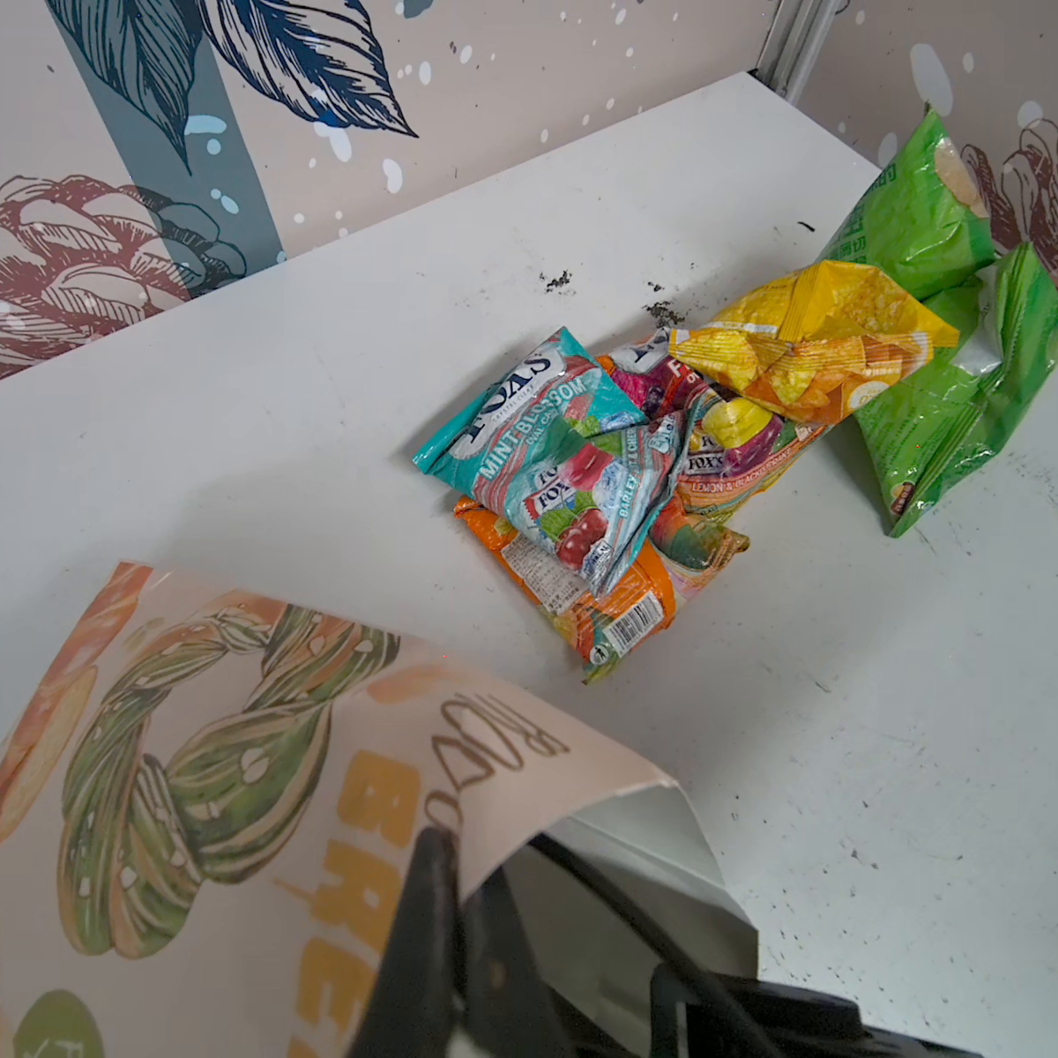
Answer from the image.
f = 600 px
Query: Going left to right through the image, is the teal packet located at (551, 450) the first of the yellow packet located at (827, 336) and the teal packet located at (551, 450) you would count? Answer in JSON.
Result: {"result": "yes"}
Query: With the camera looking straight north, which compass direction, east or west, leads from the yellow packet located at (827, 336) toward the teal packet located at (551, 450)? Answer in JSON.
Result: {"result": "west"}
